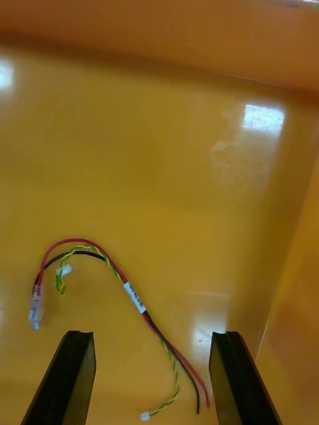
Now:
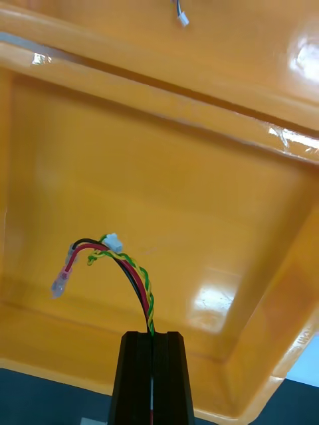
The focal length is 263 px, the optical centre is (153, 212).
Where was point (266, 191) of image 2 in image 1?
[224, 147]
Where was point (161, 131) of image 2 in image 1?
[29, 63]
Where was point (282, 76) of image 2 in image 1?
out of view
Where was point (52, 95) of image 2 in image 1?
out of view
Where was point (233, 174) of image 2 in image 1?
[164, 124]
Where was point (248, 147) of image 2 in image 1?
[180, 73]
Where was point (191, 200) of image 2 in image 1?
[104, 178]
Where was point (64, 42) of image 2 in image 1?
out of view
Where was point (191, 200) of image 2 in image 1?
[104, 179]
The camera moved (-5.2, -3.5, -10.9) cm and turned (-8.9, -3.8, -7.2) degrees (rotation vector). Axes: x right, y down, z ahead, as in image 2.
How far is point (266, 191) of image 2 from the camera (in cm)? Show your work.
Match in image 1: (224, 147)
Lens distortion: small
Without the rotation = (224, 147) rotated by (8.9, 3.8, 7.2) degrees = (258, 111)
Parallax in y = 111 - 191 = -80 px
Pixels from centre = 111 - 212 = -101 px
Depth = (focal length * move down - pixels from centre * move ahead) / parallax = (263 * (-3.5) - (-101) * (-10.9)) / (-80) = (-920.5 - 1100.9) / (-80) = -2021.4 / (-80) = 25.3 cm
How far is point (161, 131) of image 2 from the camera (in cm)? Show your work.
Match in image 1: (29, 63)
Lens distortion: small
Without the rotation = (29, 63) rotated by (8.9, 3.8, 7.2) degrees = (61, -7)
Parallax in y = -7 - 131 = -138 px
Pixels from centre = -7 - 212 = -219 px
Depth = (focal length * move down - pixels from centre * move ahead) / parallax = (263 * (-3.5) - (-219) * (-10.9)) / (-138) = (-920.5 - 2387.1) / (-138) = -3307.6 / (-138) = 24.0 cm
